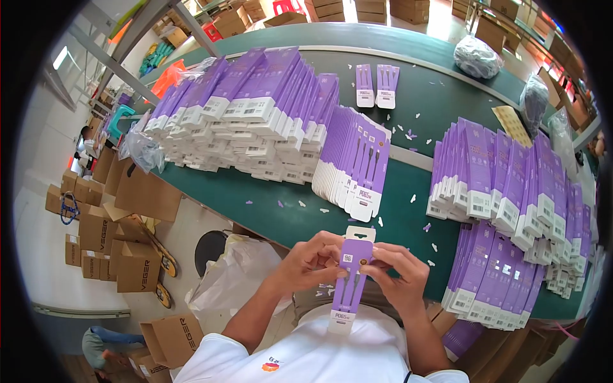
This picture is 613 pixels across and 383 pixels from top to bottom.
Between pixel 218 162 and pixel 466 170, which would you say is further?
pixel 218 162

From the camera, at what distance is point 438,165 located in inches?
15.67

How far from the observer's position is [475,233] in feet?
1.004

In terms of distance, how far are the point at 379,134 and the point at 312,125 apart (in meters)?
0.188

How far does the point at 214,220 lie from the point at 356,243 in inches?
57.38

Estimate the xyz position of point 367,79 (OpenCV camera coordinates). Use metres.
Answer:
(0.172, -0.389, 0.522)

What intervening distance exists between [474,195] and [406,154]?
0.735 ft

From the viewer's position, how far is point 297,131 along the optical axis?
0.358 meters

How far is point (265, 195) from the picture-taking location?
51.7 cm

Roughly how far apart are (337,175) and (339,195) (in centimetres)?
4.5

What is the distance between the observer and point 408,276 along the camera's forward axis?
257 mm

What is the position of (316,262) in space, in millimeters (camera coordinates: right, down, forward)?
(6, 116, 359)

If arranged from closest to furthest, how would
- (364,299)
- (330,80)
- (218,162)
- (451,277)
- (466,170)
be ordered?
1. (466,170)
2. (451,277)
3. (330,80)
4. (218,162)
5. (364,299)

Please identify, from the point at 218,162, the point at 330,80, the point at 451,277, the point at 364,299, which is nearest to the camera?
the point at 451,277

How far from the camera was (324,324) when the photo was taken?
0.371 meters

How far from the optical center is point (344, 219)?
0.448 metres

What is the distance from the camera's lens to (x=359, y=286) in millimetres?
319

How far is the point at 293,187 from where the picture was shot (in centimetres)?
49.0

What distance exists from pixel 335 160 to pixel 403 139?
0.205m

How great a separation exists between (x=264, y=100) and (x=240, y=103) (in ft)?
0.179

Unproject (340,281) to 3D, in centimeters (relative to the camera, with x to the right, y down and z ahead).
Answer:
(4.8, 14.3, 32.4)

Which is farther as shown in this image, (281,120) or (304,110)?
(304,110)

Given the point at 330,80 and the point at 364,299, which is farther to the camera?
the point at 364,299
